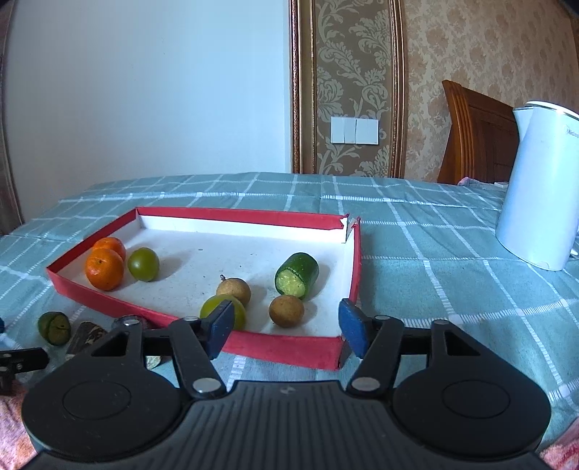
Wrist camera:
1. i need the depth for the spot at x=510, y=334
Report lengths in cm.
16.9
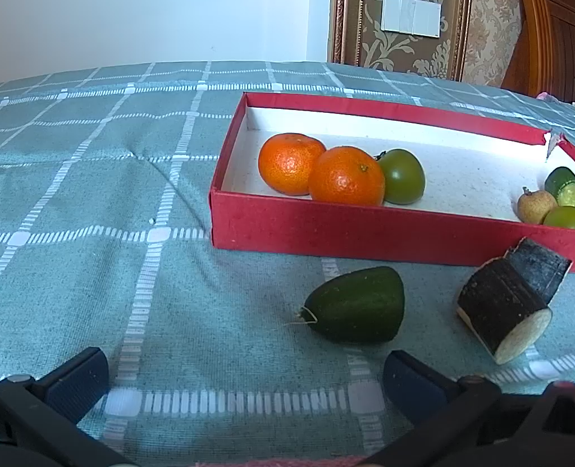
2. i need the depth for the spot at x=80, y=362
Report lengths in cm.
11.4
